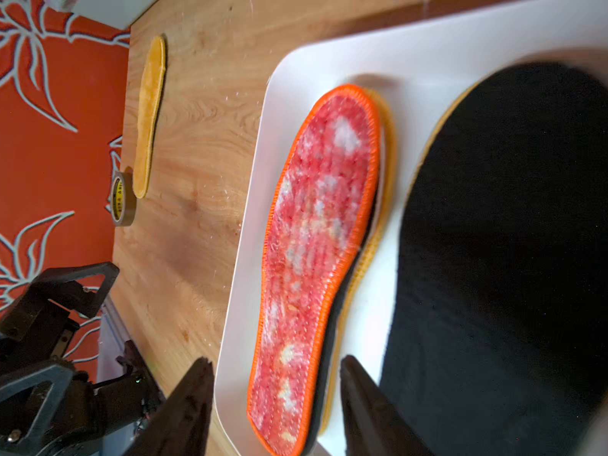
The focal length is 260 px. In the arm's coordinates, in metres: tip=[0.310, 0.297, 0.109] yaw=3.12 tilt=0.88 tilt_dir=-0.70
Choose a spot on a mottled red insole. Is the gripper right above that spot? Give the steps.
Mottled red insole: at (327, 187)
Going straight down, the gripper lands at: (380, 314)
Offset right in the picture ≈ -0.022 m
Offset up in the picture ≈ 0.076 m
Picture right, in the arm's axes = (cos(yaw), sin(yaw)) = (cos(3.12), sin(3.12)) = (-1.000, 0.022)
Picture up, in the arm's axes = (-sin(yaw), cos(yaw)) = (-0.022, -1.000)
Move = offset right * picture right + offset up * picture up = -0.022 * (-1.000, 0.022) + 0.076 * (-0.022, -1.000) = (0.020, -0.076) m
Target = tip + move = (0.310, 0.297) + (0.020, -0.076) = (0.330, 0.221) m
Distance to move = sqrt(0.020^2 + (-0.076)^2) = 0.079 m
Lined up (within 0.02 m)? 0.079 >= 0.02, so no
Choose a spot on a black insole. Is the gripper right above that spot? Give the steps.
Black insole: at (523, 270)
Going straight down, the gripper lands at: (380, 314)
Offset right in the picture ≈ 0.067 m
Offset up in the picture ≈ 0.035 m
Picture right, in the arm's axes = (cos(yaw), sin(yaw)) = (cos(3.12), sin(3.12)) = (-1.000, 0.022)
Picture up, in the arm's axes = (-sin(yaw), cos(yaw)) = (-0.022, -1.000)
Move = offset right * picture right + offset up * picture up = 0.067 * (-1.000, 0.022) + 0.035 * (-0.022, -1.000) = (-0.068, -0.034) m
Target = tip + move = (0.310, 0.297) + (-0.068, -0.034) = (0.242, 0.263) m
Distance to move = sqrt((-0.068)^2 + (-0.034)^2) = 0.076 m
Lined up (within 0.02 m)? 0.076 >= 0.02, so no
